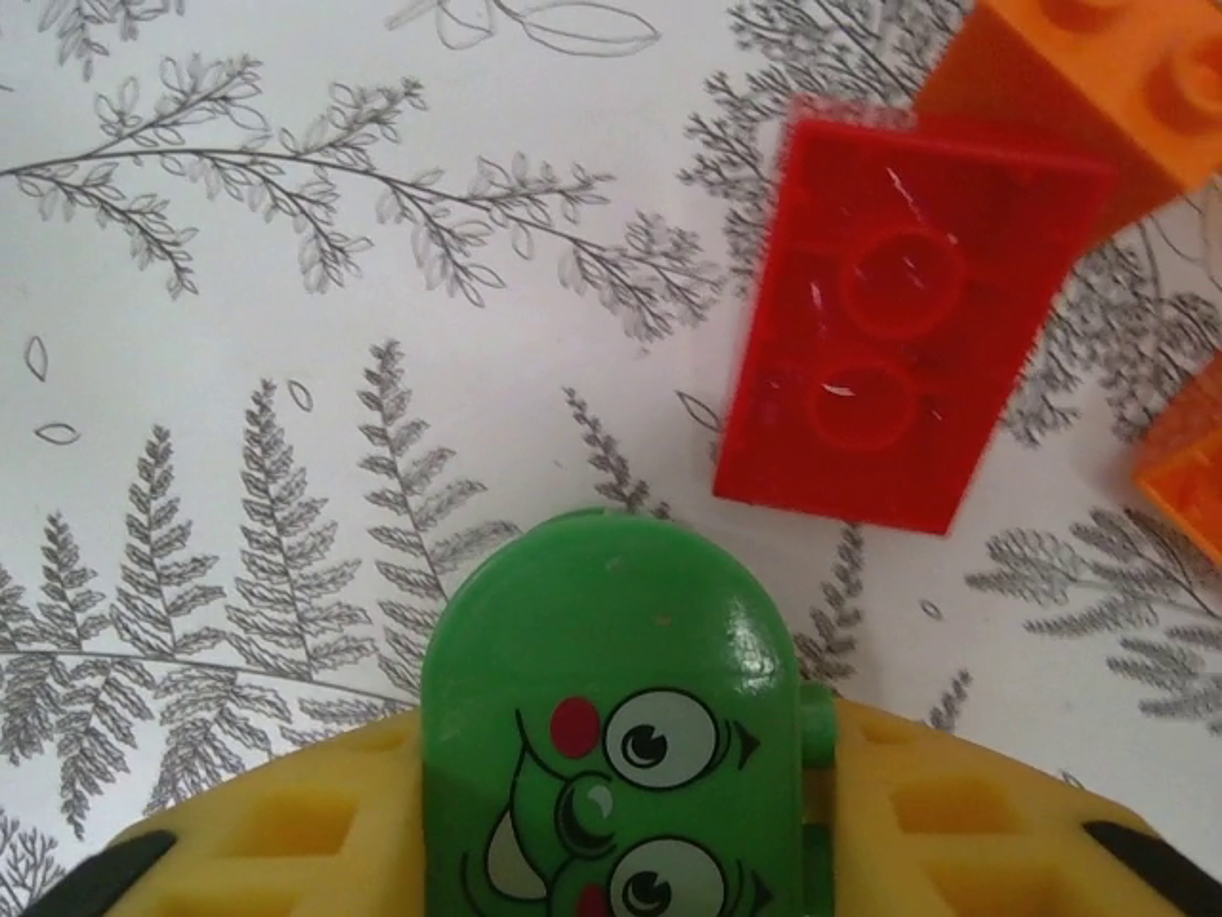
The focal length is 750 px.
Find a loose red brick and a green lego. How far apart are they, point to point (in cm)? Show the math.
Loose red brick: at (898, 354), depth ≈ 8.8 cm
Green lego: at (611, 707), depth ≈ 7.4 cm
Gap in the image plane ≈ 5.0 cm
Depth gap = 8.8 - 7.4 = 1.4 cm
Total distance = √(gap in the image plane² + depth gap²) = √(5.0² + 1.4²) = 5.2 cm
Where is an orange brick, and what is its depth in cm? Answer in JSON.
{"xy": [1077, 86], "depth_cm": 7.9}
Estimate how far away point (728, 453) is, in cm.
9.7
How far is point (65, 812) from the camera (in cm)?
11.1
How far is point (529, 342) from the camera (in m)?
0.110
